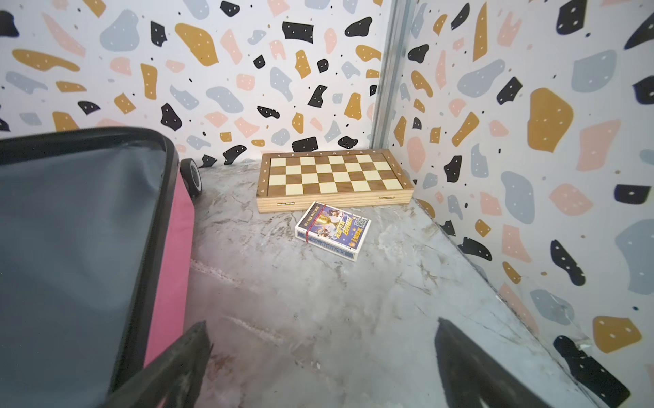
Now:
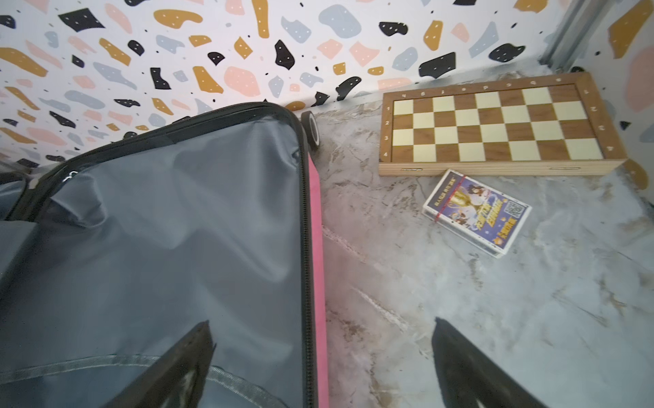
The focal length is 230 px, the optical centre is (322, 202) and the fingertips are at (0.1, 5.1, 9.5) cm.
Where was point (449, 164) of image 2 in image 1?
[313, 196]
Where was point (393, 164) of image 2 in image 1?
[270, 198]
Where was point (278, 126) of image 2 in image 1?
[149, 152]
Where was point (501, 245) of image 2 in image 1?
[354, 247]
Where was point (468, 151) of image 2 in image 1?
[325, 187]
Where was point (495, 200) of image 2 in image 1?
[347, 218]
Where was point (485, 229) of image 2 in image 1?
[342, 237]
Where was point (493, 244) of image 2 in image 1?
[348, 247]
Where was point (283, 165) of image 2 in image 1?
[148, 188]
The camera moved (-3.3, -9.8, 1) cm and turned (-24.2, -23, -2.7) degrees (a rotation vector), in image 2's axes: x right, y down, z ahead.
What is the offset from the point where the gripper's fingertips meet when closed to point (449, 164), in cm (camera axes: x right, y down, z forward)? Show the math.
Same point in image 1: (313, 196)
Lens distortion: small
With the camera's turn undone = (313, 196) rotated by (24.2, 23, 2.7) degrees = (418, 87)
Parallax in y = 87 − 164 = -77 px
Pixels from centre = 87 − 202 = -115 px
Depth = (focal length × move down − pixels from centre × move ahead) ÷ parallax = (230 × (-9.8) − (-115) × 1) ÷ (-77) = (-2254 − (-115)) ÷ (-77) = -2139 ÷ (-77) = 27.8 cm
Right of the camera ≈ 15.5 cm
Down from the camera ≈ -4.3 cm
From the fingertips = (right, down, depth) − fingertips = (15.5, -4.3, 27.8) − (0.1, 5.1, 9.5) = (15.4, -9.4, 18.3) cm
Between the fingers? no
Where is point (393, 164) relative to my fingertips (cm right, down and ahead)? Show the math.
Same point in image 1: (270, 198)
Lens distortion: small
With the camera's turn undone = (270, 198) rotated by (24.2, 23, 2.7) degrees = (367, 92)
Parallax in y = 92 − 164 = -72 px
Pixels from centre = 92 − 202 = -110 px
Depth = (focal length × move down − pixels from centre × move ahead) ÷ parallax = (230 × (-9.8) − (-110) × 1) ÷ (-72) = (-2254 − (-110)) ÷ (-72) = -2144 ÷ (-72) = 29.8 cm
Right of the camera ≈ 9.3 cm
Down from the camera ≈ -4.6 cm
From the fingertips = (right, down, depth) − fingertips = (9.3, -4.6, 29.8) − (0.1, 5.1, 9.5) = (9.2, -9.7, 20.3) cm
Between the fingers? no
